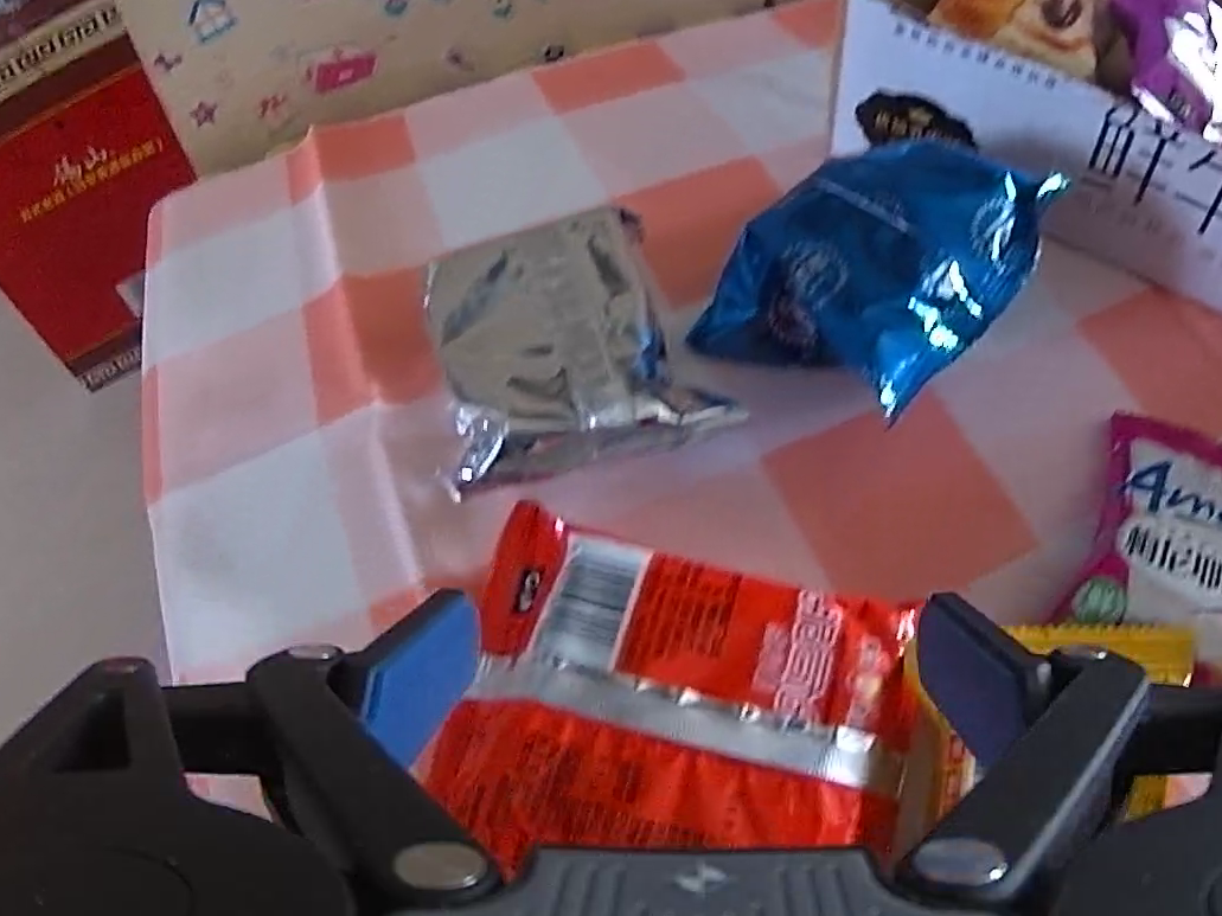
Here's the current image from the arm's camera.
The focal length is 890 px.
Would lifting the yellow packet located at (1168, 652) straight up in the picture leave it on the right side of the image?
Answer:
yes
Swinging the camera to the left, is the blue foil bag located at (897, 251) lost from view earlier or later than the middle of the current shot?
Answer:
earlier
